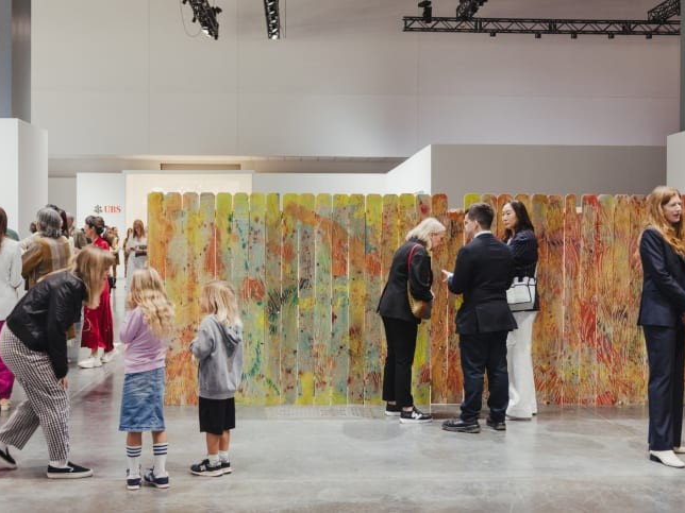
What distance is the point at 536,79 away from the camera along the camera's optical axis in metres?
18.6

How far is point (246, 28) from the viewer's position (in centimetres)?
1827

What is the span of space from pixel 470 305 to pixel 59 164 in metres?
16.9

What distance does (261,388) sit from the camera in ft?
19.7

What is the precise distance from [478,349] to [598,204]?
1759 millimetres

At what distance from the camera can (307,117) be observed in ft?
60.0

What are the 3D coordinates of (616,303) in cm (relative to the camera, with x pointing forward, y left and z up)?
(608, -215, -37)

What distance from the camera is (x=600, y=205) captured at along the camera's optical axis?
6.11 metres

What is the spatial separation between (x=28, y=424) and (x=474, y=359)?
110 inches

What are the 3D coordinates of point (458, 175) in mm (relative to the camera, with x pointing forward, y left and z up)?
(13525, -2028, 1408)

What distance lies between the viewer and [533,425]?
17.8 ft

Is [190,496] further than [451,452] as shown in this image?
No

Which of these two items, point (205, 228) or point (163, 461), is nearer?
point (163, 461)

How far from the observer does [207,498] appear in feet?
12.8

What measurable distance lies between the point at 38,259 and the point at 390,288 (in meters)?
2.77

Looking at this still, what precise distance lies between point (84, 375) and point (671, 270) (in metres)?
5.29

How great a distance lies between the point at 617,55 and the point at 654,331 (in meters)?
15.9

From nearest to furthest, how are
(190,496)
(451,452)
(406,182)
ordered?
1. (190,496)
2. (451,452)
3. (406,182)

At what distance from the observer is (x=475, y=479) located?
13.9ft

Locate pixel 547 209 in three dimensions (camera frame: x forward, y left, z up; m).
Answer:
(6.06, -1.60, 0.37)

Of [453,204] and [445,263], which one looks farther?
[453,204]

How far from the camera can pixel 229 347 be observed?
13.7 feet

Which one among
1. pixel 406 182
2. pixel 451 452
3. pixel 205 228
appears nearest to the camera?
pixel 451 452
